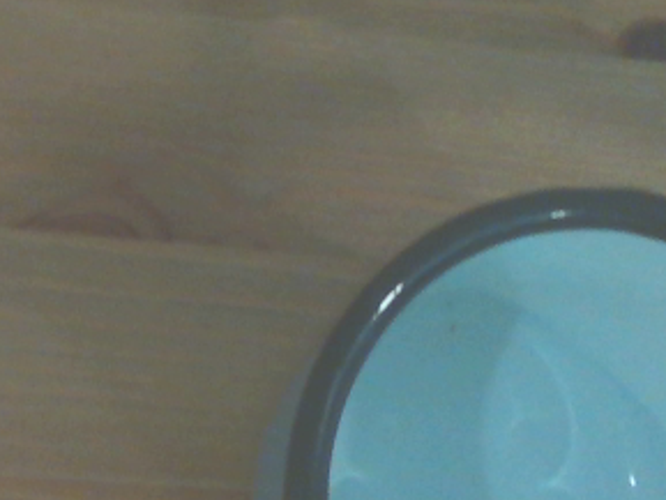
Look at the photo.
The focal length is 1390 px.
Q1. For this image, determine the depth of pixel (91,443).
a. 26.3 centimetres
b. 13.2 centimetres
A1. a.

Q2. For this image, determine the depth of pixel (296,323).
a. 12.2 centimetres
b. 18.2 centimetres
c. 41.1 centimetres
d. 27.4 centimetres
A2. d.

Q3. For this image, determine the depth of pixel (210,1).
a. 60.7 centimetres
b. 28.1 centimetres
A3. b.

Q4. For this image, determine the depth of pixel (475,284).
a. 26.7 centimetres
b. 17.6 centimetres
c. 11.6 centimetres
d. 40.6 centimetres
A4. a.

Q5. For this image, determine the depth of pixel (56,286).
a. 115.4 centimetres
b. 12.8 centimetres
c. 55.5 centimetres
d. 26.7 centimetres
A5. d.

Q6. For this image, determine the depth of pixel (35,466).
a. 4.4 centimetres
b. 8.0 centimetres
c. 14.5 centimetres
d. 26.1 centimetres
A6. d.

